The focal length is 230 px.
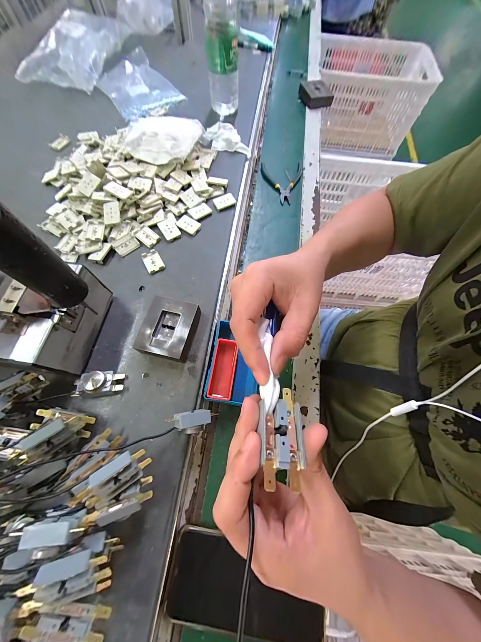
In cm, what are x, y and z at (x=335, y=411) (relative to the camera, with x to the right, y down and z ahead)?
(14.9, 14.3, 35.8)

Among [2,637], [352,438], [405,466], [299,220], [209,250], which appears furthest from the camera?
[299,220]

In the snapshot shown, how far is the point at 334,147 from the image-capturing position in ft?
4.01

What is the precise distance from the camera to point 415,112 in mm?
1131

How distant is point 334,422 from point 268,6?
126.8 centimetres

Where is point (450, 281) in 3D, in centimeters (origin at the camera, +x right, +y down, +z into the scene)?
(21.9, -4.1, 23.8)

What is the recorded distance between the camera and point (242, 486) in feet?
0.41

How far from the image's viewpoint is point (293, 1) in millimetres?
826

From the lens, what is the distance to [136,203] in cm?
39.8

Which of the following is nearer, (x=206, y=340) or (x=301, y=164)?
(x=206, y=340)

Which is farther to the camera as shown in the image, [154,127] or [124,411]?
[154,127]

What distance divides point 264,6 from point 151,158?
0.86 metres

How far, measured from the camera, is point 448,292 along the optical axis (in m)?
0.24

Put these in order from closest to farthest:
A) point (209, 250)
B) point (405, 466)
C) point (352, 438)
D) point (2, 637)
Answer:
point (2, 637), point (405, 466), point (352, 438), point (209, 250)

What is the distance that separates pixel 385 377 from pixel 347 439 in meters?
0.12

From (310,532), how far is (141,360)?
262mm

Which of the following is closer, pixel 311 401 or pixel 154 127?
pixel 311 401

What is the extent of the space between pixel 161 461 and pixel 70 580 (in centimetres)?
10.5

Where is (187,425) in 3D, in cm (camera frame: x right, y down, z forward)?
(-6.0, 11.7, 25.7)

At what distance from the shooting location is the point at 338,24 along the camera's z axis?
1.52m

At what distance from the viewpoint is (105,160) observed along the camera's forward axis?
0.43 metres

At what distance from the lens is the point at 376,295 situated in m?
0.84
